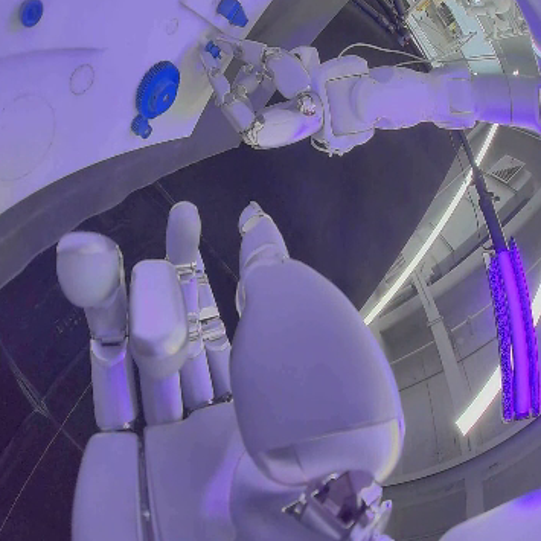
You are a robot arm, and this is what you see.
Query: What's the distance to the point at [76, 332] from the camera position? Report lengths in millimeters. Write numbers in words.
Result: four hundred eighty-one millimetres
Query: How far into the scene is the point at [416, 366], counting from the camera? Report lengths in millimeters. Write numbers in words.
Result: two thousand ninety-one millimetres
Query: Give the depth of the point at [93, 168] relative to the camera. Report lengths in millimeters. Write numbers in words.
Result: one hundred eighty-three millimetres
